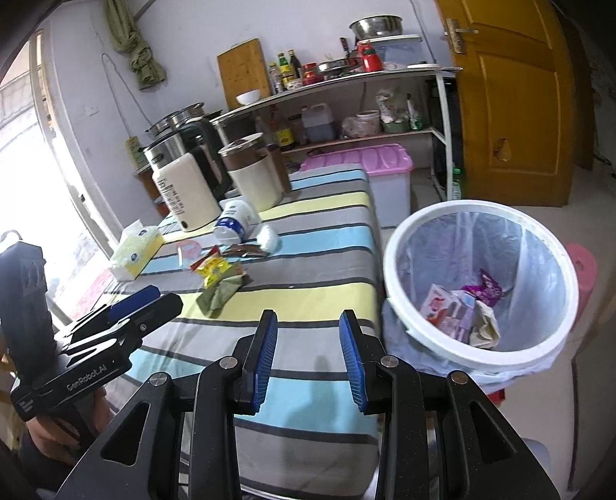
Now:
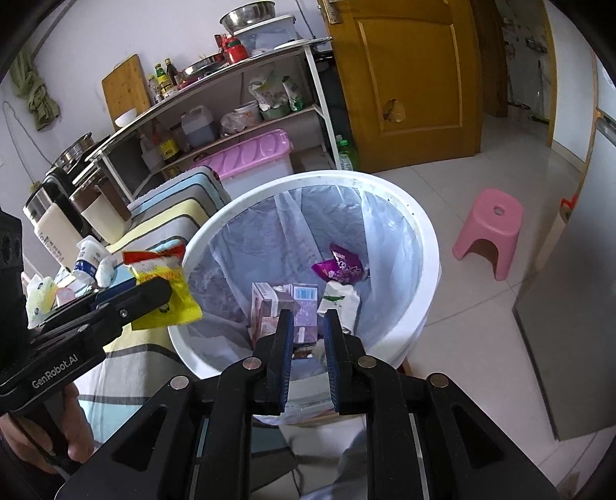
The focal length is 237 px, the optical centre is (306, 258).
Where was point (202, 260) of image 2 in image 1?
[402, 252]
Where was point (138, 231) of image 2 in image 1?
[301, 207]
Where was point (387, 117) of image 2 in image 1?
[496, 154]
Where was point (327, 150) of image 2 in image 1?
[436, 174]
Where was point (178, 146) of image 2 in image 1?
[294, 136]
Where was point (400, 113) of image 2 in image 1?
[506, 153]
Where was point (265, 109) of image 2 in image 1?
[386, 121]
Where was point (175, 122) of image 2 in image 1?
[294, 113]
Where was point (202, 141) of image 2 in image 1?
[320, 138]
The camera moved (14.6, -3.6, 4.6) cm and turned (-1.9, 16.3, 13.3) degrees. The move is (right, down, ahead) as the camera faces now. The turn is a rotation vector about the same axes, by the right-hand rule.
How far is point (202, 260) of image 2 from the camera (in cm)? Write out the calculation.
In image 1: (402, 252)
Lens distortion: too large to triangulate
Depth ≈ 24.4 cm
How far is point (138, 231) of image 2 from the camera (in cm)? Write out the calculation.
In image 1: (301, 207)
Lens distortion: too large to triangulate
Depth ≈ 33.4 cm
